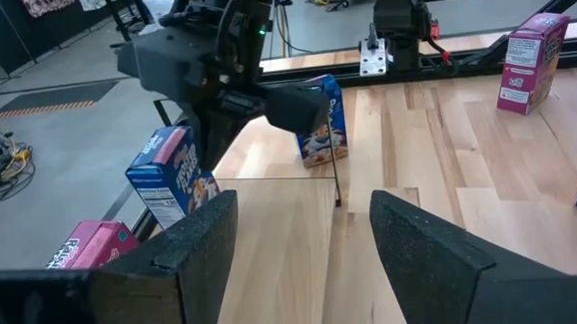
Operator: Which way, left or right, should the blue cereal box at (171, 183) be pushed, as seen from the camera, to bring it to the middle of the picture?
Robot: Right.
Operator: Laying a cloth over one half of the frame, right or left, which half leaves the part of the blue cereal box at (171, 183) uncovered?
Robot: Right.
